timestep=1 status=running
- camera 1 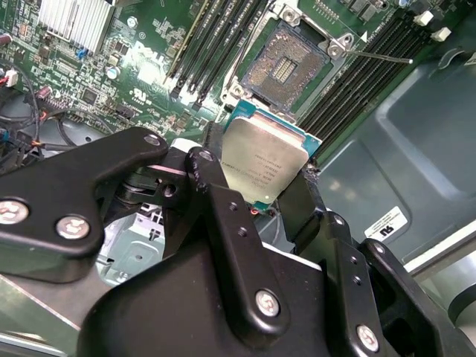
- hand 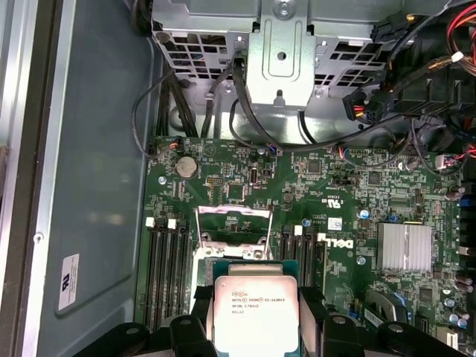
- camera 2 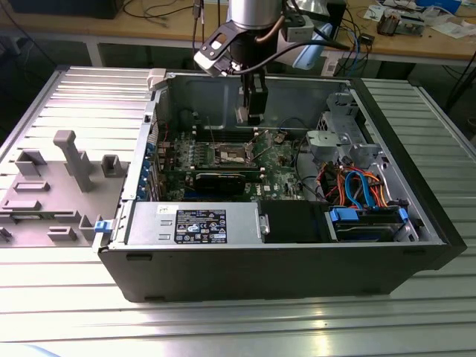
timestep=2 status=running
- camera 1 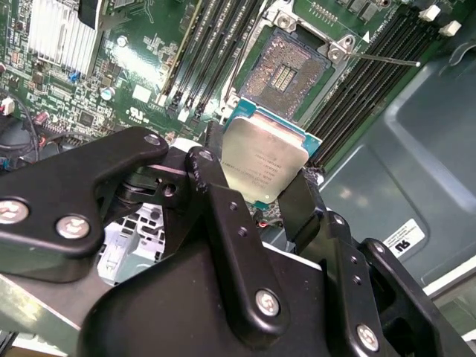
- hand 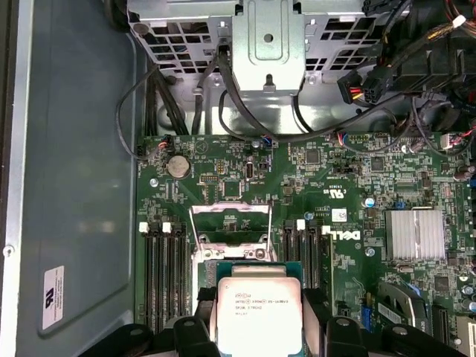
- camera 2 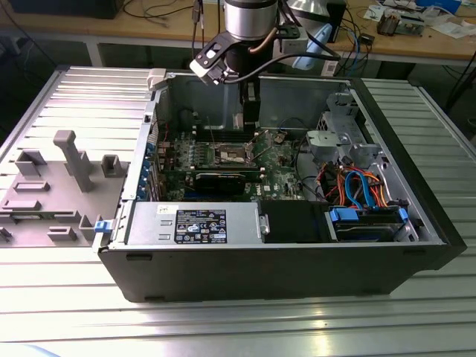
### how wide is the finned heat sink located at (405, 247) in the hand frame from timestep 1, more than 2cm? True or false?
true

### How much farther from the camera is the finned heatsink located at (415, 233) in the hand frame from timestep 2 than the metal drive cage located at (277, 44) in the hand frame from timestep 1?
3.9cm

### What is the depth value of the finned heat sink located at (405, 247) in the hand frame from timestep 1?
~26.5cm

